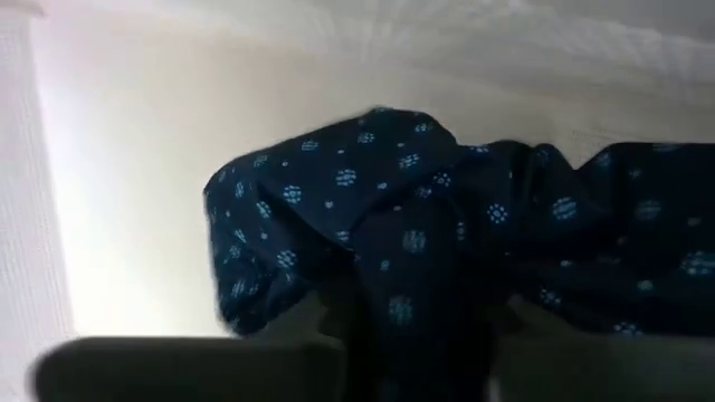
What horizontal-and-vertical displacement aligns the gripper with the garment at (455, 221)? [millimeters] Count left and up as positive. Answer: [-14, 18]
